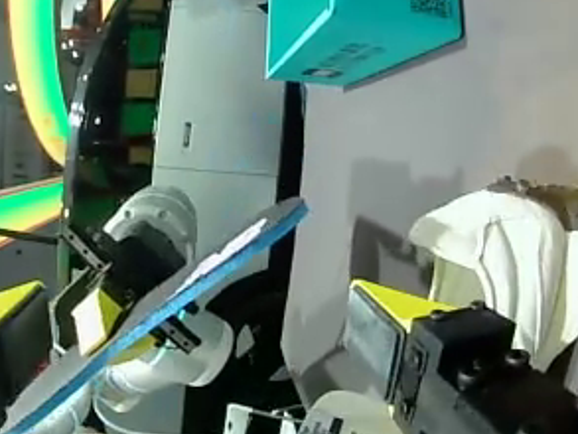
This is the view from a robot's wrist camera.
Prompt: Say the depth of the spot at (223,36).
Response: Around 245 cm.

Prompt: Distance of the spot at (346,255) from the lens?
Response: Maybe 68 cm.

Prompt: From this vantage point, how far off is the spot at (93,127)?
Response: About 247 cm from the camera.

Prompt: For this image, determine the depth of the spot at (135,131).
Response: Estimated at 253 cm.

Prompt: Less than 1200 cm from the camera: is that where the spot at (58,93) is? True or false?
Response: True.

